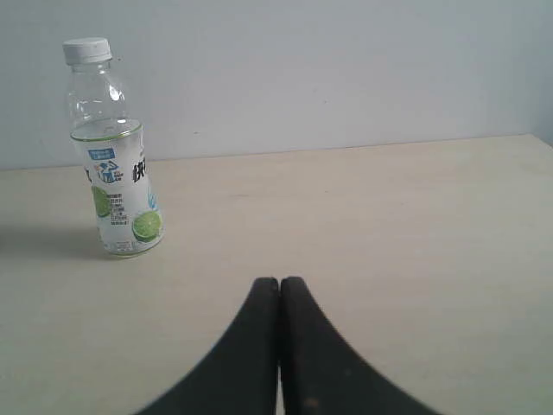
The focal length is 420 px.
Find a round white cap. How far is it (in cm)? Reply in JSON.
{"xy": [87, 49], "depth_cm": 37.4}
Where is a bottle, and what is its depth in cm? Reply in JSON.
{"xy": [108, 138], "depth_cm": 39.2}
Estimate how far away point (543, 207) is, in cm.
54.6
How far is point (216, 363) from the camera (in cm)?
7.5
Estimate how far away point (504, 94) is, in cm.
69.9
